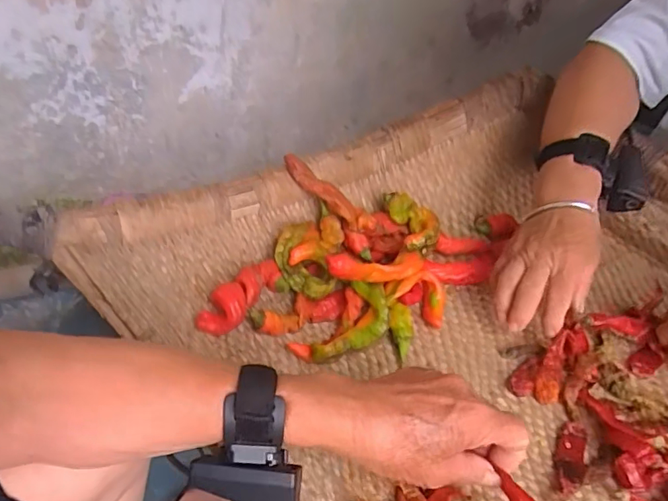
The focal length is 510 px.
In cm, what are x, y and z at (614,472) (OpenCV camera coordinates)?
(21.2, 17.2, 42.4)

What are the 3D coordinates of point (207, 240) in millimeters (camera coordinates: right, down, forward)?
(-128, -9, 496)

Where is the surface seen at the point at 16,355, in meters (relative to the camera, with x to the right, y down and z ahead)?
(-0.171, 0.057, 0.248)

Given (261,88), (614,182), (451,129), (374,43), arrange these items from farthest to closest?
(374,43) → (261,88) → (451,129) → (614,182)

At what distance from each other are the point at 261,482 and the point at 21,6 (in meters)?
0.736

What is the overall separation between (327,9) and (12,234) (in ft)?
2.424

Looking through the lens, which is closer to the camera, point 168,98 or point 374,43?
point 168,98

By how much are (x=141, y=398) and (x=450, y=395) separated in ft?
0.610

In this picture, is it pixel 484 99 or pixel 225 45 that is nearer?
pixel 484 99

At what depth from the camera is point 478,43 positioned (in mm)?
1300

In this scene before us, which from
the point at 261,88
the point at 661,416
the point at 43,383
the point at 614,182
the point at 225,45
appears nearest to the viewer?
the point at 43,383

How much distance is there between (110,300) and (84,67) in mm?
512

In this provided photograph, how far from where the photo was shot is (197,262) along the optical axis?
48.7 centimetres

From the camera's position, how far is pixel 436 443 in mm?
306

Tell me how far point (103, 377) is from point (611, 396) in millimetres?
428

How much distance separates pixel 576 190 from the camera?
54.7 cm

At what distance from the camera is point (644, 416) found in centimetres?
47.3

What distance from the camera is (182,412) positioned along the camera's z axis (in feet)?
0.917

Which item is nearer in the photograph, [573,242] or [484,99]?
[573,242]

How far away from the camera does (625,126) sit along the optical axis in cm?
61.4

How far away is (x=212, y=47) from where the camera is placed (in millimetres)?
856

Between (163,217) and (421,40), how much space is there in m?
0.893

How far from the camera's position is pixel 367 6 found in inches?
39.67
